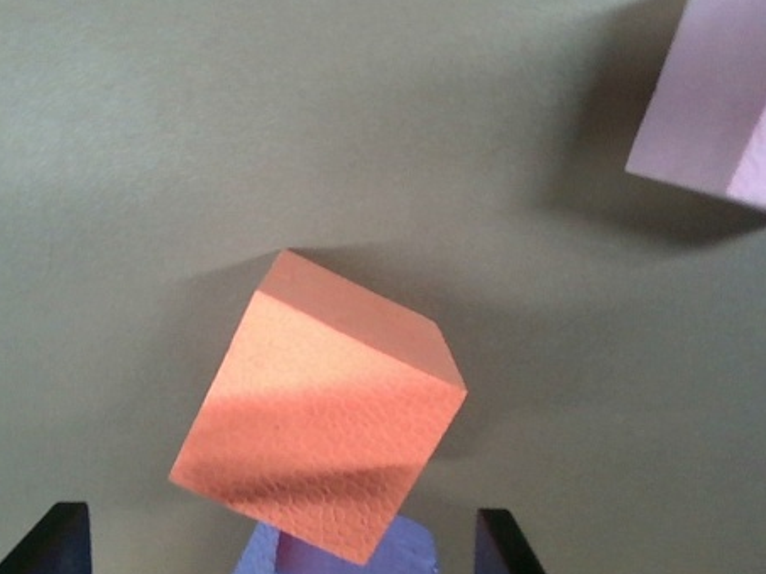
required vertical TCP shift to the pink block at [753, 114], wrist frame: Up by 105 mm.
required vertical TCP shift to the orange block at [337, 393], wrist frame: Up by 37 mm.
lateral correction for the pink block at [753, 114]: Right.
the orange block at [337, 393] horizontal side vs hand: Right.
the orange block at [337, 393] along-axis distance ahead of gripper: 6 mm.
